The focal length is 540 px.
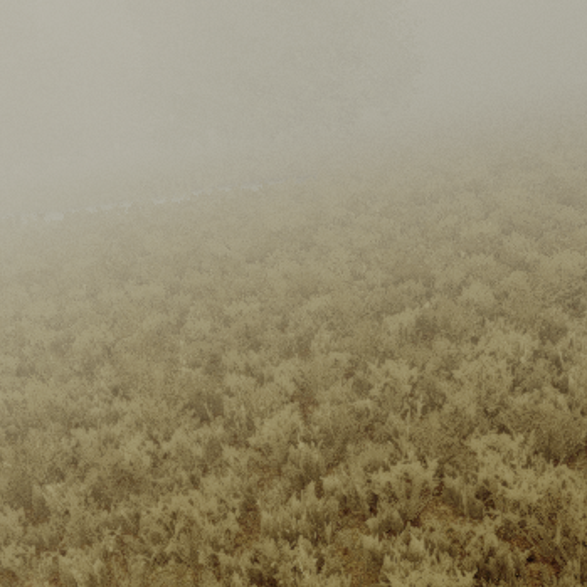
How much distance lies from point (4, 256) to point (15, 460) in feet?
38.5

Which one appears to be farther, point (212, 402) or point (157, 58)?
point (157, 58)

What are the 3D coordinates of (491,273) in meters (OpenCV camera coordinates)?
(3.05, -0.30, 8.72)

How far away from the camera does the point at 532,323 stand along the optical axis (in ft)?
23.1

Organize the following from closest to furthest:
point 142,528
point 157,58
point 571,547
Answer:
point 571,547
point 142,528
point 157,58

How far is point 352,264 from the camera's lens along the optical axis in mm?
10844

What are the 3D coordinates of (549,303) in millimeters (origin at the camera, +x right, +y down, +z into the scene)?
(3453, 153, 7706)

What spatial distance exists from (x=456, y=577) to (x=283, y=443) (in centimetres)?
224

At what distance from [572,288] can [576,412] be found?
3.64m

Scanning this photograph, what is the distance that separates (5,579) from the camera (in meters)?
4.42

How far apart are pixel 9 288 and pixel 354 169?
1428 centimetres

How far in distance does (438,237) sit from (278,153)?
2203 centimetres

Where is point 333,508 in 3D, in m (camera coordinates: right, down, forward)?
(0.33, 1.83, 4.55)

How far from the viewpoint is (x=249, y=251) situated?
12.3m

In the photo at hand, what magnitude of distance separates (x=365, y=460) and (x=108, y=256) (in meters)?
11.0

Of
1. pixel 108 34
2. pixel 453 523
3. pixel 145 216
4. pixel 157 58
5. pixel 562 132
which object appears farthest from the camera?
pixel 108 34

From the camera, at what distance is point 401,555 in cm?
410

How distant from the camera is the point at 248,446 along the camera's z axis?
592 cm

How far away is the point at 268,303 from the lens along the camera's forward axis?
8.93m

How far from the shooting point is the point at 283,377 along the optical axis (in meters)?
6.38

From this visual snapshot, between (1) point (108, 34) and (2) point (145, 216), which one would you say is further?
(1) point (108, 34)

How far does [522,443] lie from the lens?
17.0ft

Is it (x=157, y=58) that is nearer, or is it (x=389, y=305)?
(x=389, y=305)
